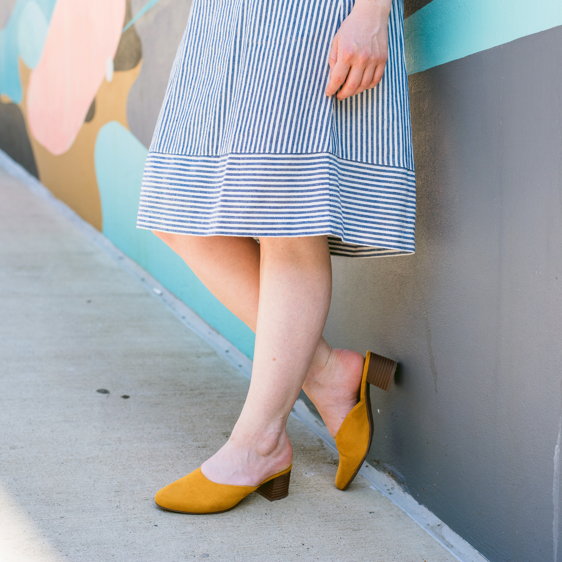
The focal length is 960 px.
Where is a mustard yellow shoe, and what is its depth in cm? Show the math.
Location: (361, 420)
Endpoints: (339, 489), (381, 356)
Apparent span = sqrt((381 - 339)**2 + (489 - 356)**2) = 139 px
Physical span ~ 23.0 cm
Depth = focal length * physical span / apparent span = 960 * 23.0 / 139 = 158.8 cm
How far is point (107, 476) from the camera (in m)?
1.622
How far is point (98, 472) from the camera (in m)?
1.633
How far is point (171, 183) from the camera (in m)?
1.514
